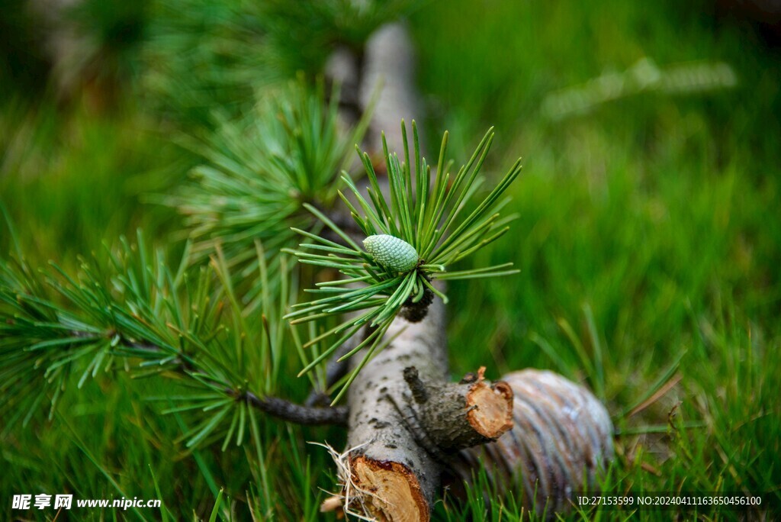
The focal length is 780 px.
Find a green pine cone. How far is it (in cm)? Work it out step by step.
Pixel: (391, 252)
Edge pixels: (363, 240), (417, 263)
Size in pixels = √((417 − 363)² + (263 − 240)²) = 59 px
Real size ≈ 1.5 cm
Distance from the camera = focal length × real size / size in pixels = 780 × 1.5 / 59 = 19.8 cm
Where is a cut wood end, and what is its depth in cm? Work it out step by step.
Pixel: (490, 408)
Edge pixels: (486, 383), (493, 438)
Size in pixels = √((493 − 486)² + (438 − 383)²) = 55 px
Real size ≈ 1.5 cm
Distance from the camera = focal length × real size / size in pixels = 780 × 1.5 / 55 = 21.3 cm
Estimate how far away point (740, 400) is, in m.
0.262
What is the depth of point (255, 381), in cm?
24.0
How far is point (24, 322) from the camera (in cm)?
22.6
